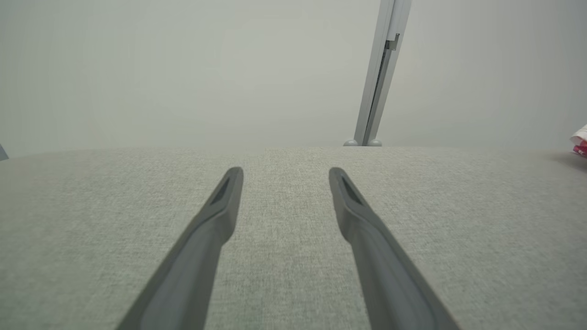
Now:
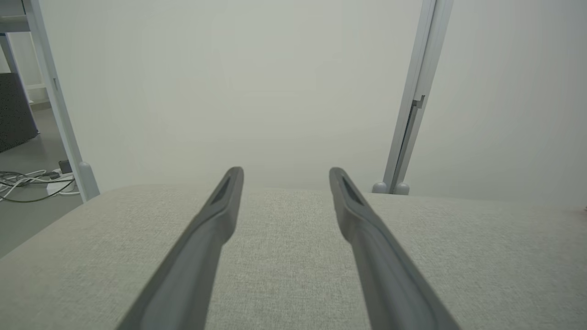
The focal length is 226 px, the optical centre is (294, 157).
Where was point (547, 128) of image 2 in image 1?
[524, 72]
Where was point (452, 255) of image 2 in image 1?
[450, 211]
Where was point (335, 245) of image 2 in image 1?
[289, 211]
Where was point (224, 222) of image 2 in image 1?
on the gripper
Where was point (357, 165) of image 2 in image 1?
[325, 122]
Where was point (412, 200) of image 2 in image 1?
[389, 150]
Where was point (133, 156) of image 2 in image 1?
[49, 127]
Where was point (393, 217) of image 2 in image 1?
[368, 169]
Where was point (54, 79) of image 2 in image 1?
out of view
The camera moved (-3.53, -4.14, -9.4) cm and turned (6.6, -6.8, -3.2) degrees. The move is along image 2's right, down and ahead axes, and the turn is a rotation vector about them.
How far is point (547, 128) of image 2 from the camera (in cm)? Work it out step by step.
In image 1: (524, 72)
Lens distortion: too large to triangulate
Depth ~ 60.7 cm
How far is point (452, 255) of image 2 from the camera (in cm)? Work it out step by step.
In image 1: (450, 211)
Lens distortion: small
Without the rotation = (450, 211) rotated by (-6.6, 6.8, 3.2) degrees = (496, 257)
Disparity in x = 496 - 452 = 44 px
Pixels from centre = 496 - 294 = 202 px
Depth = (focal length * move right - pixels from centre * move ahead) / disparity = (226 * (-3.53) - 202 * (-9.4)) / 44 = (-797.78 - (-1898.8)) / 44 = 1101.02 / 44 = 25.0 cm
